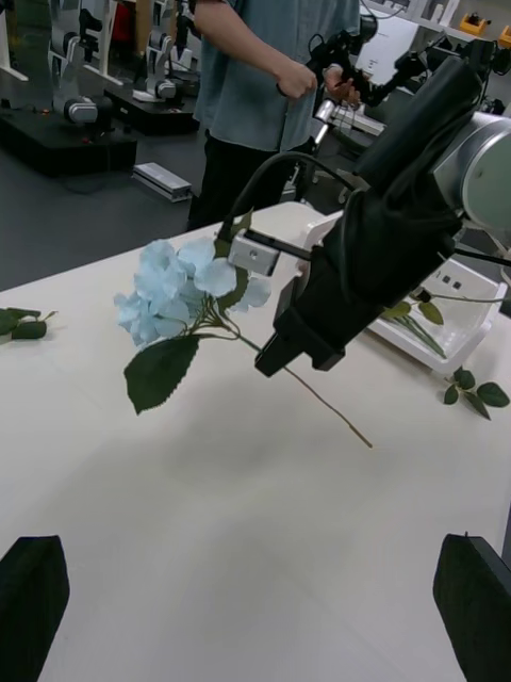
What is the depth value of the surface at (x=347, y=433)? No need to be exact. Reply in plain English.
From where the picture was taken, the surface at (x=347, y=433) is about 579 millimeters away.
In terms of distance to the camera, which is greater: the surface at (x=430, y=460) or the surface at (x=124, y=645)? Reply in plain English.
Of the surface at (x=430, y=460) and the surface at (x=124, y=645), the more distant from the viewpoint is the surface at (x=430, y=460).
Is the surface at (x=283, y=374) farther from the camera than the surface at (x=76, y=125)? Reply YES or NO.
NO
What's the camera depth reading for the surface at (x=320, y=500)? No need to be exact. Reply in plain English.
The camera is separated from the surface at (x=320, y=500) by 487 millimeters.
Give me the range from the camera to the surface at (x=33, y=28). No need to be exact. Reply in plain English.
The surface at (x=33, y=28) sits 4054 millimeters from the camera.
